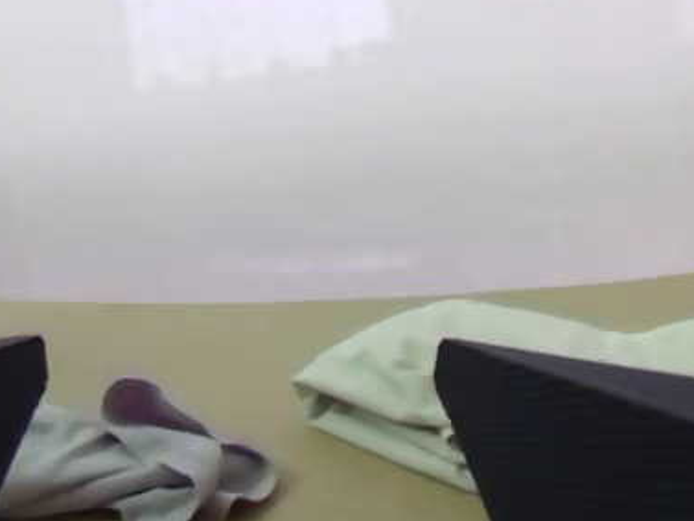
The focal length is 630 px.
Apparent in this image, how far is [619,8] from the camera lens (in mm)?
582

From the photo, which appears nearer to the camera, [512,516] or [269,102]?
[512,516]

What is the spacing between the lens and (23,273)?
773mm

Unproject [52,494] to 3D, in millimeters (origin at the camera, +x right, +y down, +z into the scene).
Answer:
(-147, 126, 287)

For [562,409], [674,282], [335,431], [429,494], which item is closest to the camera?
[562,409]

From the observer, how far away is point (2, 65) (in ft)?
2.266

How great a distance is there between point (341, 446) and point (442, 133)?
387 millimetres

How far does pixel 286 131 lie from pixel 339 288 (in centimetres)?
18.3

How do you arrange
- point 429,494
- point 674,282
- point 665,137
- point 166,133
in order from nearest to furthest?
point 429,494 → point 674,282 → point 665,137 → point 166,133

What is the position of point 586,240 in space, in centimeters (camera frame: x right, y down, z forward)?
(26.2, -1.7, 65.6)

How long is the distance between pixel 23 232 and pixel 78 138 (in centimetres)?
16.1

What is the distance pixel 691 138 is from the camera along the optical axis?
24.03 inches

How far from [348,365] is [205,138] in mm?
404

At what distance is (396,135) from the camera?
2.143 ft

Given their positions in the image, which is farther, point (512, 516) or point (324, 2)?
point (324, 2)

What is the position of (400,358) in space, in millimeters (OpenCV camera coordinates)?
(31, 55, 357)

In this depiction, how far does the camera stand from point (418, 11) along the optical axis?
24.13 inches

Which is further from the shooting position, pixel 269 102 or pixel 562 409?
pixel 269 102

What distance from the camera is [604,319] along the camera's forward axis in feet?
1.561

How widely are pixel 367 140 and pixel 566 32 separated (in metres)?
0.243

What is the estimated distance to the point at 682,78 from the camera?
23.35 inches

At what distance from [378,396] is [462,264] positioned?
1.186ft

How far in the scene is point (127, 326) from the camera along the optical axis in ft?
1.836
